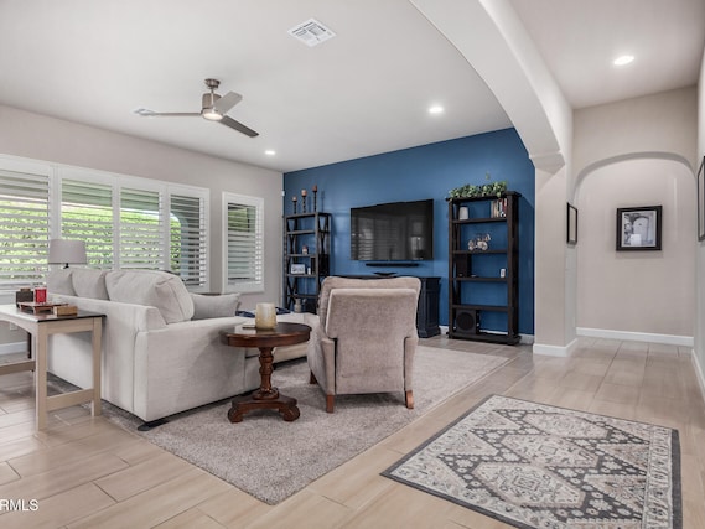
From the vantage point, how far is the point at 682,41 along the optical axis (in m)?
3.59

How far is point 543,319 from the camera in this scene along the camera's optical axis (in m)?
4.83

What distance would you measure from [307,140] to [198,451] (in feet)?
15.9

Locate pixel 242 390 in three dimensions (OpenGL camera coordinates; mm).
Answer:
(-826, -946, -3126)

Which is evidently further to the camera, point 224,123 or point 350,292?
point 224,123

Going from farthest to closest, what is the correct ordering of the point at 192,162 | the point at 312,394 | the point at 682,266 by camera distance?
the point at 192,162 > the point at 682,266 > the point at 312,394

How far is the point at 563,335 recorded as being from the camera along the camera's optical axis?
470 centimetres

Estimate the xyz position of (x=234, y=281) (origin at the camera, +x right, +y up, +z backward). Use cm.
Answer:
(-205, -30, -726)

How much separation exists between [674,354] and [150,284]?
212 inches

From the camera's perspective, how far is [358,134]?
5.94 meters

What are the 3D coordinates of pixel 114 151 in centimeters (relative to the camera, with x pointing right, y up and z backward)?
(-327, 155, -571)

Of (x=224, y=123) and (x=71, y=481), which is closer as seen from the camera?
(x=71, y=481)

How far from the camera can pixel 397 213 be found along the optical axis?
664 cm

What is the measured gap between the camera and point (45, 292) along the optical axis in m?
3.06

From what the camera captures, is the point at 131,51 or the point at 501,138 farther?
the point at 501,138

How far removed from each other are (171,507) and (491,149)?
219 inches

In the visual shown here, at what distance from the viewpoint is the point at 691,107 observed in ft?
14.6

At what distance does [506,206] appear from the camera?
543 cm

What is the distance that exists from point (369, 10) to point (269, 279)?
18.3ft

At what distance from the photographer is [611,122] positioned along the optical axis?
4874 millimetres

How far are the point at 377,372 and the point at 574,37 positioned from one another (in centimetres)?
320

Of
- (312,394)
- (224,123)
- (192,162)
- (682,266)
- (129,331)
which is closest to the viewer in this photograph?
(129,331)

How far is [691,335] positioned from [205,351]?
571 cm
